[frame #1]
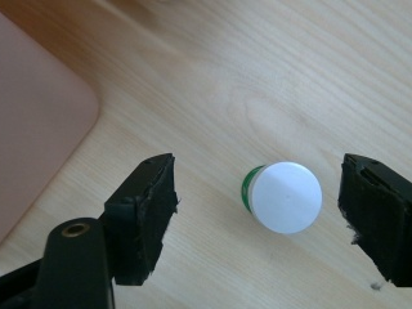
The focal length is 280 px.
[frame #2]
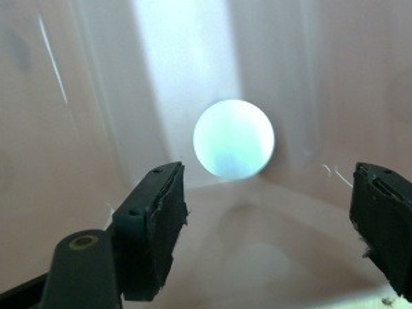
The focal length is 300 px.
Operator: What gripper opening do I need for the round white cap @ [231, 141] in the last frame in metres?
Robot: Maybe 0.039 m.
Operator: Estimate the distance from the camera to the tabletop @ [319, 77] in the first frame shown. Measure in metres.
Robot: The camera is 0.218 m from the tabletop @ [319, 77] in the first frame shown.
